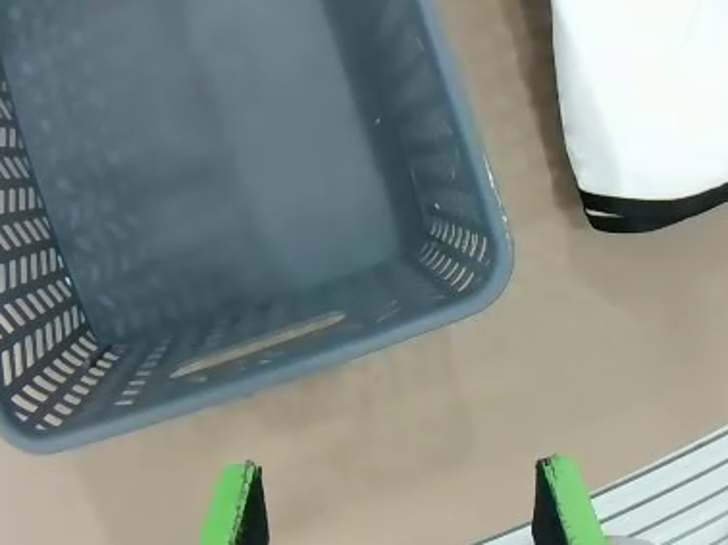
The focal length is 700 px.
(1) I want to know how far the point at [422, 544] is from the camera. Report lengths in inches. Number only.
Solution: 16.3
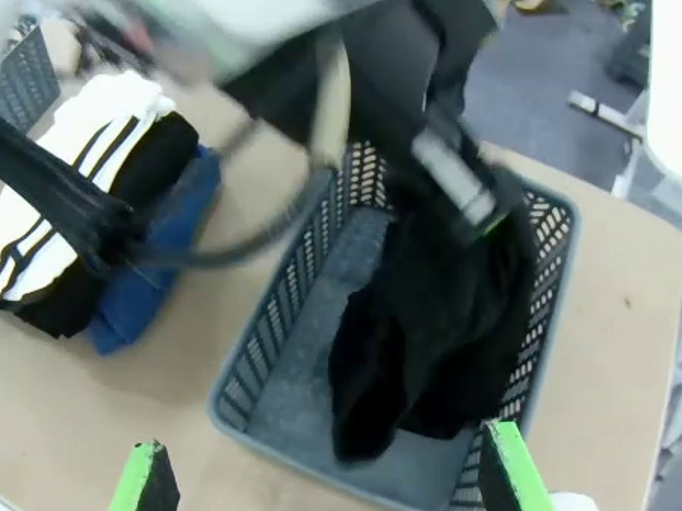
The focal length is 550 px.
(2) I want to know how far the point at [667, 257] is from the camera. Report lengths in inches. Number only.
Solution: 23.5
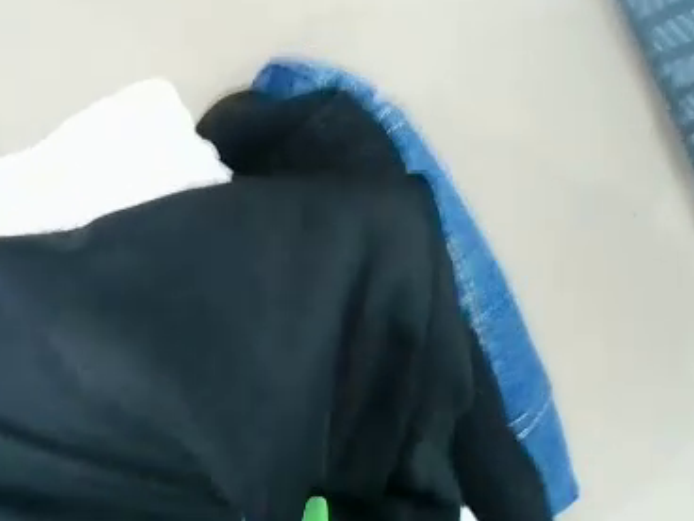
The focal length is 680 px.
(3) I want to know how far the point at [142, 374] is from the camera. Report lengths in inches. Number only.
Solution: 5.2
